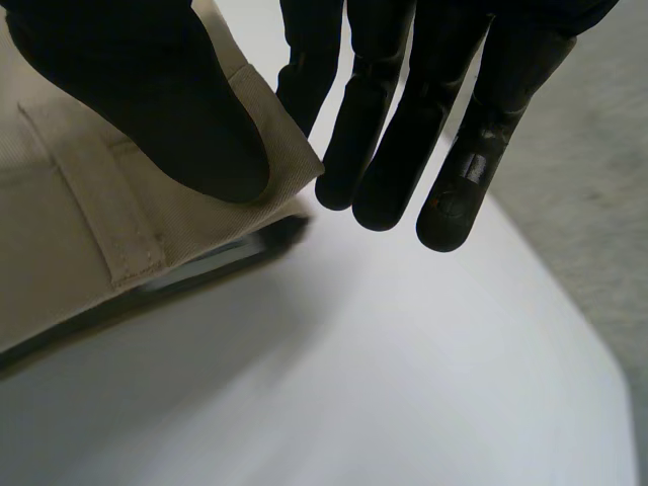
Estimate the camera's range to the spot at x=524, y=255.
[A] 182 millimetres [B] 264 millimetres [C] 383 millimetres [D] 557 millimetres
D
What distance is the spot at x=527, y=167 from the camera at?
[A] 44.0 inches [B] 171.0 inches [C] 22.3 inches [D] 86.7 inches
C
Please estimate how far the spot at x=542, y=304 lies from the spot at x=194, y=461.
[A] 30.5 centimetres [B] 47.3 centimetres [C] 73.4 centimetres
B
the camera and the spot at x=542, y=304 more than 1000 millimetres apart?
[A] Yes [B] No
B
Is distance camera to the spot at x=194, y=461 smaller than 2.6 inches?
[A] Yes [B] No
B
